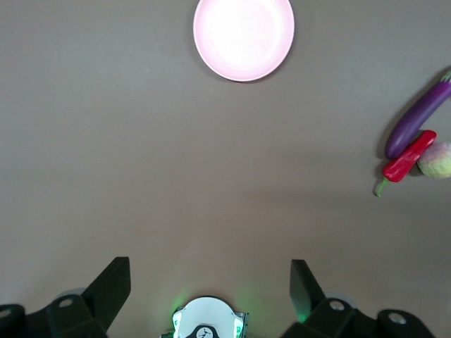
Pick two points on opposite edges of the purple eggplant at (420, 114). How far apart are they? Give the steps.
Actual size ≈ 3.9 cm
Edges: (411, 107), (426, 120)
Size in pixels = √((426 - 411)² + (120 - 107)²) = 20 px
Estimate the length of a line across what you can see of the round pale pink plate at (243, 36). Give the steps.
Actual size ≈ 19.4 cm
Edges: (194, 40), (292, 40)
Size in pixels = 292 - 194 = 98 px
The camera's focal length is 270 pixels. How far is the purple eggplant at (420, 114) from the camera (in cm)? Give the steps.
Depth = focal length · actual size / size in pixels = 270 · 3.9 / 20 = 52.6 cm
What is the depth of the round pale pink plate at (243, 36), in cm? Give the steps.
Depth = focal length · actual size / size in pixels = 270 · 19.4 / 98 = 53.4 cm
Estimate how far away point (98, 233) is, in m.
0.69
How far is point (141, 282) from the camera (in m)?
0.72
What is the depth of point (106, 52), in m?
0.58
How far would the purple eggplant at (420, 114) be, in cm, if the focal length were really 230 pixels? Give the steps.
Depth = focal length · actual size / size in pixels = 230 · 3.9 / 20 = 44.9 cm
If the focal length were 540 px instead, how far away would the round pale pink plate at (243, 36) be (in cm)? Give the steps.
Depth = focal length · actual size / size in pixels = 540 · 19.4 / 98 = 106.9 cm
